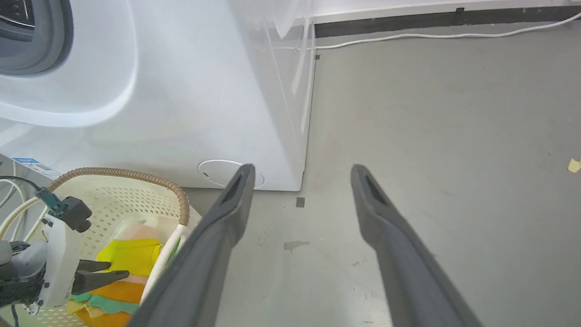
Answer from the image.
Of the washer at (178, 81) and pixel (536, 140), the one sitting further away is pixel (536, 140).
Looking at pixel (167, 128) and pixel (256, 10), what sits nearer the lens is pixel (256, 10).
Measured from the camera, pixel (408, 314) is 60 millimeters away.
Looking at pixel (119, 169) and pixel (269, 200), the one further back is pixel (269, 200).
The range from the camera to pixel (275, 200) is 492 millimeters.
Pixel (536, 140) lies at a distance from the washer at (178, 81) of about 632 millimeters.
